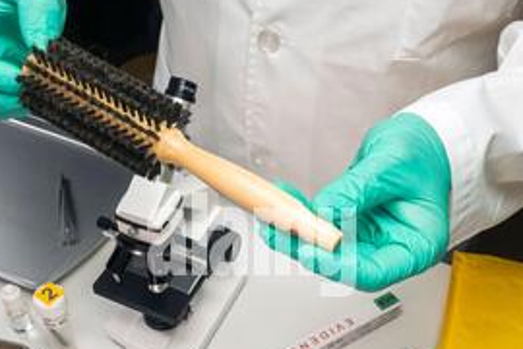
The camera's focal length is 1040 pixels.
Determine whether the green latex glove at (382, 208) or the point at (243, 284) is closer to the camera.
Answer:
The green latex glove at (382, 208), it seems.
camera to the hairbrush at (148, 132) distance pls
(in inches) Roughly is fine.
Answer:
It's roughly 28 inches from the lens.
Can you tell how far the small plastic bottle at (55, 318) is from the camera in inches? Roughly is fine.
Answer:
Approximately 32 inches.
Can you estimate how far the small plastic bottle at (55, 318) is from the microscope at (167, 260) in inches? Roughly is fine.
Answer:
Around 4 inches, point to point.
